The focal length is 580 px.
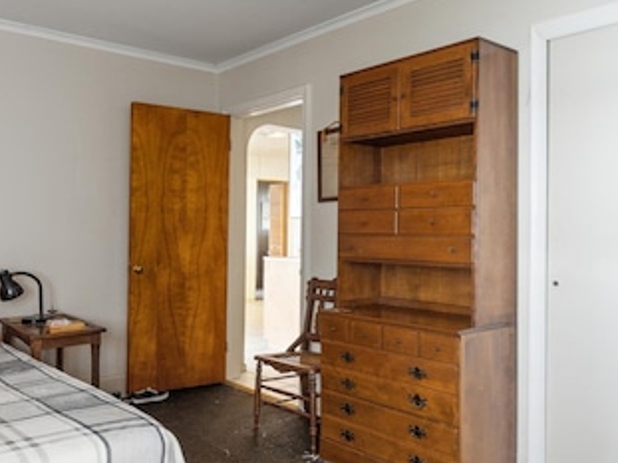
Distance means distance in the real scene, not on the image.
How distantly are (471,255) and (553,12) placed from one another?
1241 mm

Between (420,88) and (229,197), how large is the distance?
221cm

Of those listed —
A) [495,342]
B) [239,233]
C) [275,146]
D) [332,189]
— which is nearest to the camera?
[495,342]

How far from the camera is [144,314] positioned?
4.25m

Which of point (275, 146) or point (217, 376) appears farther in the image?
point (275, 146)

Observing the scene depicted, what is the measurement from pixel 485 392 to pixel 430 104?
140 cm

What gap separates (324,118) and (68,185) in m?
1.92

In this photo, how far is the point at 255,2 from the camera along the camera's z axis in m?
3.59

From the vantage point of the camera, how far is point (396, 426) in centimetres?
296

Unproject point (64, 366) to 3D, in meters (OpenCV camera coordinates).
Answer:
(-1.76, 0.97, 3.93)

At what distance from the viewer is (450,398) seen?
2758 millimetres

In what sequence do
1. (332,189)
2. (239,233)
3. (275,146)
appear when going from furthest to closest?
(275,146), (239,233), (332,189)

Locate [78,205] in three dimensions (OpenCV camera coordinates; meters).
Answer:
(-1.73, -0.19, 4.09)

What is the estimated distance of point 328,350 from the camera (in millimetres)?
3279

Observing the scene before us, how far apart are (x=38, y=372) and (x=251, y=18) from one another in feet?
8.59

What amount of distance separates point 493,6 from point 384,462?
2.40 m

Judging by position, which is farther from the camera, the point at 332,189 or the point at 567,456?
the point at 332,189

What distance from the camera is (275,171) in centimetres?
1063

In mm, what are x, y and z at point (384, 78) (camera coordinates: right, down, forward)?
(373, -812, 3170)

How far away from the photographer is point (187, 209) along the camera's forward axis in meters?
4.52

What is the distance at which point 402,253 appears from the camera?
311 cm

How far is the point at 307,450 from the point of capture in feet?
11.3

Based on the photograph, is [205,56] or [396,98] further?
[205,56]
